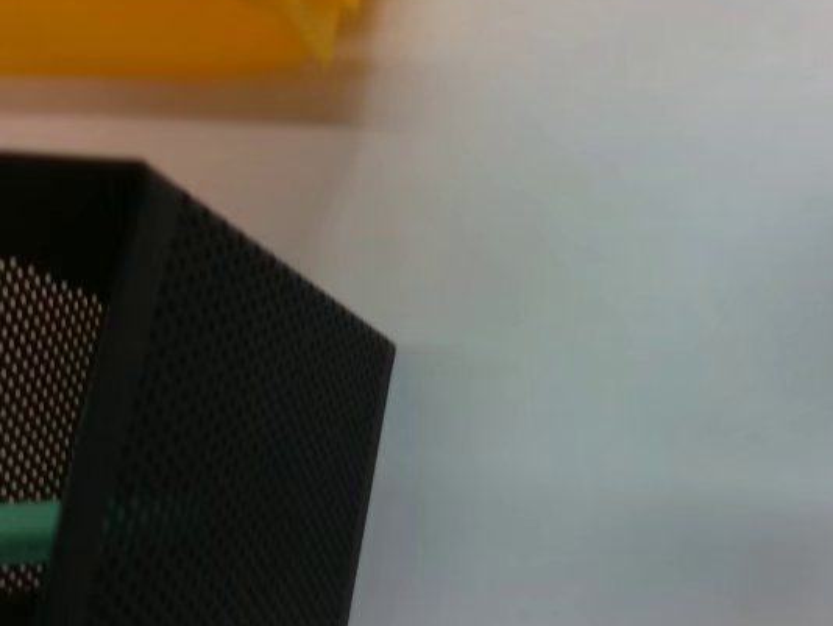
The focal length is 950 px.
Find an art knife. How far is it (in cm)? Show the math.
Pixel: (28, 529)
Edge pixels: (30, 501), (30, 564)
Apparent size = 564 - 501 = 63 px
True size ≈ 1.2 cm
Depth = focal length × true size / apparent size = 950 × 1.2 / 63 = 18.1 cm
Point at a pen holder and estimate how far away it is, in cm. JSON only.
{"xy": [220, 450], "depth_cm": 16.0}
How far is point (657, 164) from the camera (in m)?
0.229
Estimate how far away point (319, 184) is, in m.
0.248
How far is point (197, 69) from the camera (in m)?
0.255
